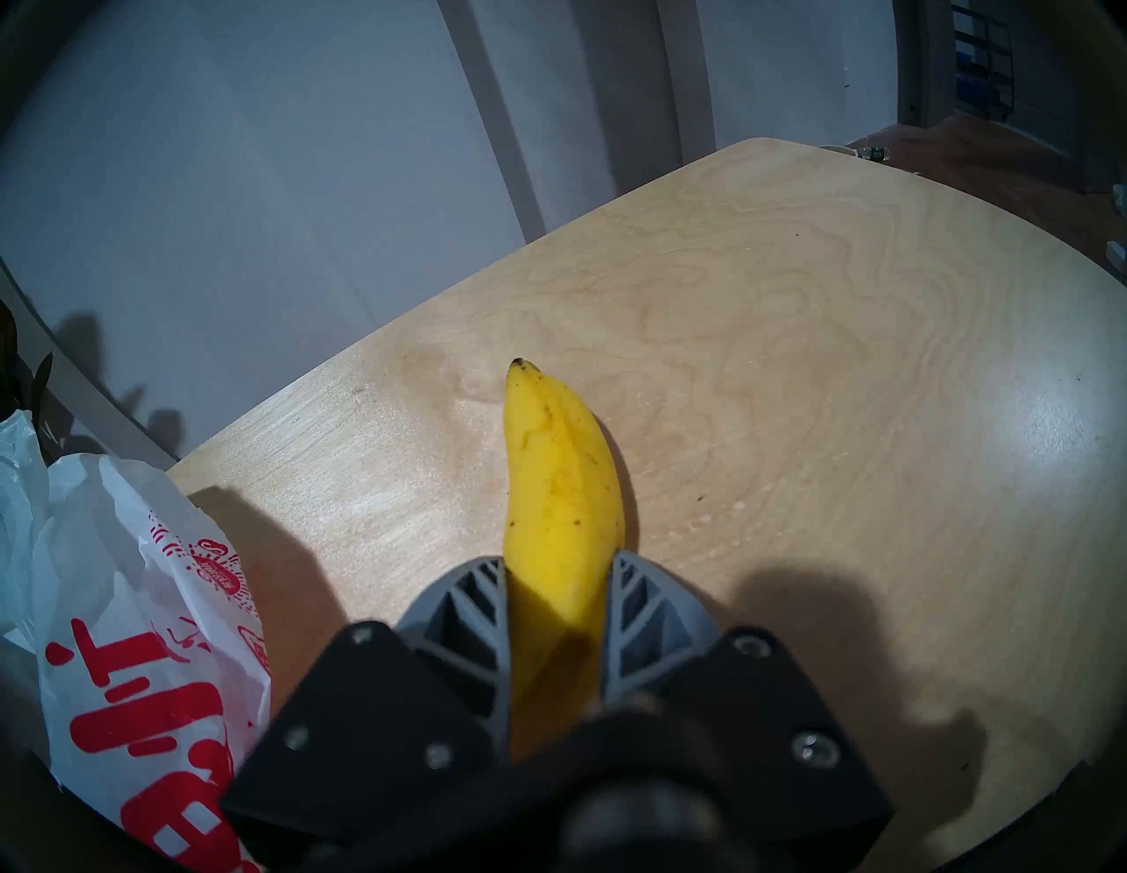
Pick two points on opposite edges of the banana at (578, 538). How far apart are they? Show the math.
Physical span ≈ 3.3 cm
Opposite edges: (504, 538), (624, 538)
Span in pixels = 624 − 504 = 120 px
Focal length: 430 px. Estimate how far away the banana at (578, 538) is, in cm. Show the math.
Depth = focal length × physical span ÷ span in pixels = 430 × 3.3 ÷ 120 = 11.8 cm
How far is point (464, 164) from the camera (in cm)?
104.9
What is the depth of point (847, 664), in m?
0.099
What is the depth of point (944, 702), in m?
0.084
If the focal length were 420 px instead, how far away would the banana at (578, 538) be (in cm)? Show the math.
Depth = focal length × physical span ÷ span in pixels = 420 × 3.3 ÷ 120 = 11.6 cm
